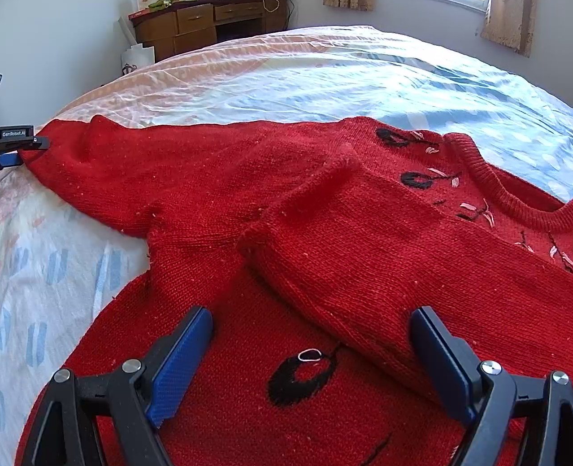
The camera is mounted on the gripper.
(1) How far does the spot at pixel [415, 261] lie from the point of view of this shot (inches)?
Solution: 4.8 in
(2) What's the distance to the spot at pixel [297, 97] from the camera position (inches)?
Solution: 11.4 in
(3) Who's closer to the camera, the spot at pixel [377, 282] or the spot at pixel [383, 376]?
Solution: the spot at pixel [383, 376]
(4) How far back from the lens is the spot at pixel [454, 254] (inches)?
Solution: 4.8 in
